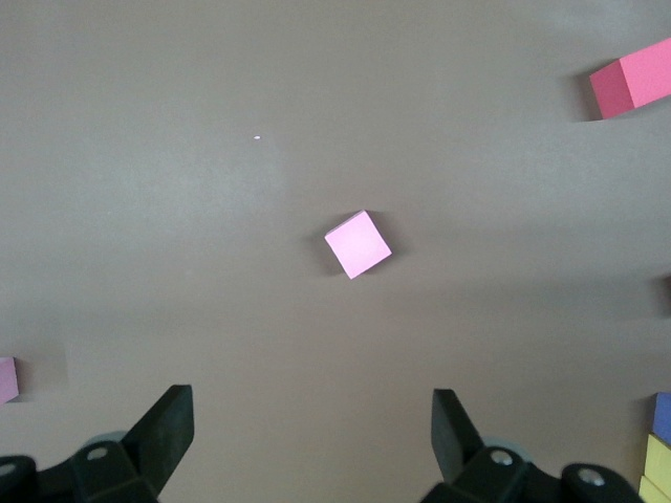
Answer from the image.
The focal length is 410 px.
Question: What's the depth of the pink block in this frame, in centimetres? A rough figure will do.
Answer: Maybe 50 centimeters.

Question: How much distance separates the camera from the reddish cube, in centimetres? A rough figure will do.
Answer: Close to 46 centimeters.

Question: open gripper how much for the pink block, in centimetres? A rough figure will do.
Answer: I'd say 6 centimeters.

